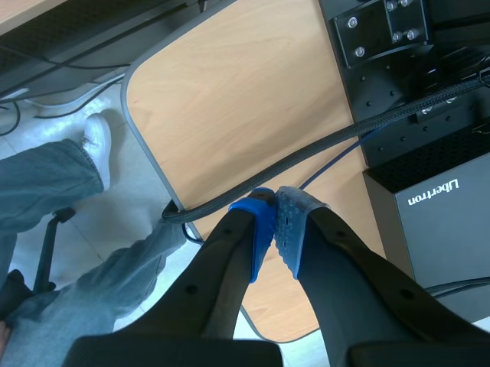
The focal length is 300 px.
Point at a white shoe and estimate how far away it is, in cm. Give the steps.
Location: (95, 138)
Opposite edges: (86, 152), (109, 152)
Span in pixels = 109 - 86 = 23 px
True span ~ 6.9 cm
Depth = focal length * true span / span in pixels = 300 * 6.9 / 23 = 90.0 cm
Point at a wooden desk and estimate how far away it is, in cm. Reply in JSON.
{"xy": [230, 92], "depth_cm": 33.8}
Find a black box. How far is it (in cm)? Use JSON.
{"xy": [436, 222], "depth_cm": 34.2}
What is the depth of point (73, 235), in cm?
114.4
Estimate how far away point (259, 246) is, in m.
0.115
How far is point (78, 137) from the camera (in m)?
1.015
